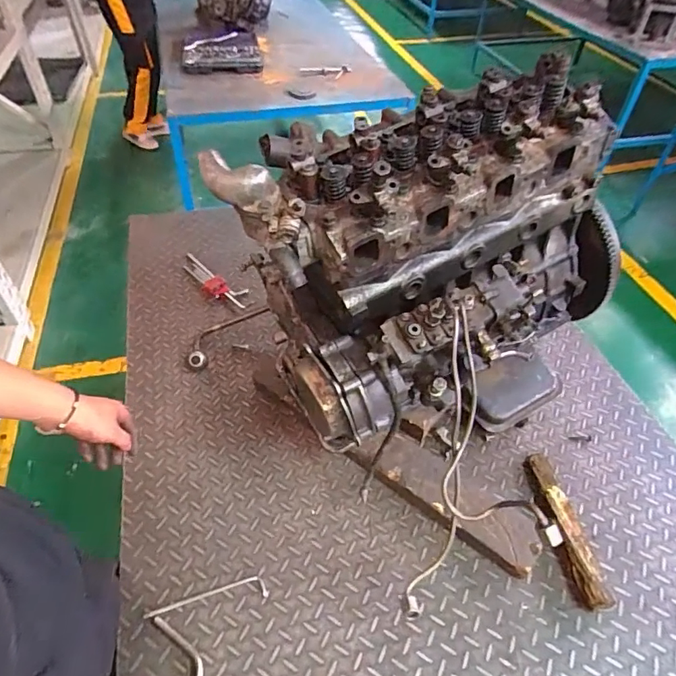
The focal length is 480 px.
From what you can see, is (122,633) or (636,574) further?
(636,574)

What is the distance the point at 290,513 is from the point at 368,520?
0.138 meters

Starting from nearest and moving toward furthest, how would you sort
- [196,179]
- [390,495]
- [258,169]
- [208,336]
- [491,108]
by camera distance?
[258,169], [491,108], [390,495], [208,336], [196,179]

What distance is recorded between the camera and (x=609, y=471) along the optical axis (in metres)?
0.922

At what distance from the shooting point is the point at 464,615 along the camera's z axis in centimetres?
74.7

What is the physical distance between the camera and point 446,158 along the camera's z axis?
23.04 inches

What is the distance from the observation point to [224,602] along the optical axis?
74.4 centimetres

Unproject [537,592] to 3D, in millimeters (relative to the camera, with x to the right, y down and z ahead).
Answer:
(320, 409, 770)

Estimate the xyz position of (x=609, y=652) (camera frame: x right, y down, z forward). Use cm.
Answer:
(40.5, 47.0, 71.6)

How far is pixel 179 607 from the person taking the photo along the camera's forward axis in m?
0.734

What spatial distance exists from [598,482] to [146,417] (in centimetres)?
88.4

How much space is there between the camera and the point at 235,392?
3.329 ft

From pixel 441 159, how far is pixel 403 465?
21.26 inches

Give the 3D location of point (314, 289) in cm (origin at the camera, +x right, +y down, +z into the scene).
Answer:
(-3.7, -7.4, 73.7)

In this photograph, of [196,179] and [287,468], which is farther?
[196,179]

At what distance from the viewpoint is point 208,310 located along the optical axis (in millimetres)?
1165

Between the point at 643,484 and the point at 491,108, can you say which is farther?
the point at 643,484

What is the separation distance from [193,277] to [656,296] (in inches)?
83.29

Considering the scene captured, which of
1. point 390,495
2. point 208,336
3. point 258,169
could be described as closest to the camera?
point 258,169

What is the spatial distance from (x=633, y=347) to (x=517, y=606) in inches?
76.88

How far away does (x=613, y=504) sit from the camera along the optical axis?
876 millimetres

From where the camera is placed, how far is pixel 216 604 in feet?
2.433

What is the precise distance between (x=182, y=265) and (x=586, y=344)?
1.035m
